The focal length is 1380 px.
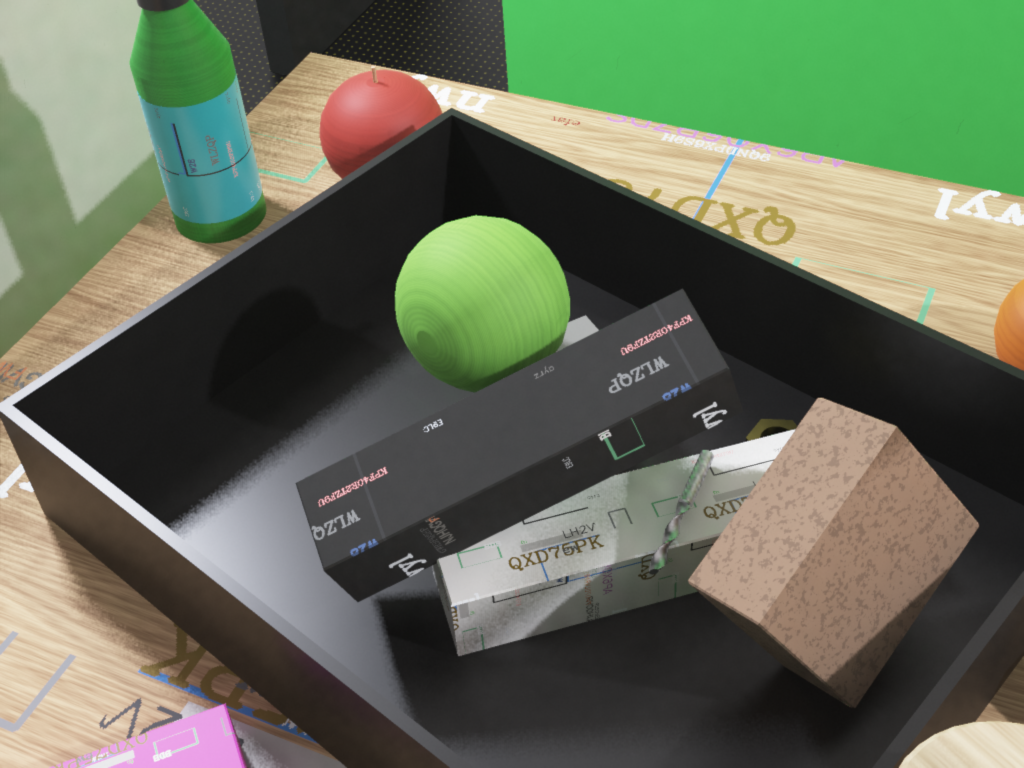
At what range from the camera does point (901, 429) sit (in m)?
0.667

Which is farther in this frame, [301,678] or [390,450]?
[390,450]

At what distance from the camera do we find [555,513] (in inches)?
23.81

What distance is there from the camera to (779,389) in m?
0.703

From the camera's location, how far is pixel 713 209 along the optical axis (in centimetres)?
81.7

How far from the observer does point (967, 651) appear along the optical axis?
1.646 feet

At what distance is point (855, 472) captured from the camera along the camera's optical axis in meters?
0.522

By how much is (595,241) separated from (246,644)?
300mm

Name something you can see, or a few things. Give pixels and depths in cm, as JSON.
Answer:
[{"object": "box", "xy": [836, 549], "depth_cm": 52.2}]

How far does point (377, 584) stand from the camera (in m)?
0.589

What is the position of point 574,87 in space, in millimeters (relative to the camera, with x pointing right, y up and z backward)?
(59, 280, -1304)

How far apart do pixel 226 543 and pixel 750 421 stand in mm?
262

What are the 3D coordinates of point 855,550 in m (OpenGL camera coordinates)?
(0.131, -0.064, -0.528)

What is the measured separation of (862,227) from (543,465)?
0.326 metres

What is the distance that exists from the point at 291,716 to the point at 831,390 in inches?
11.97

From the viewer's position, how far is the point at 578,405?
56.7cm

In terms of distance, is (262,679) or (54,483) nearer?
(262,679)

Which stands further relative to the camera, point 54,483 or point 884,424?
point 54,483
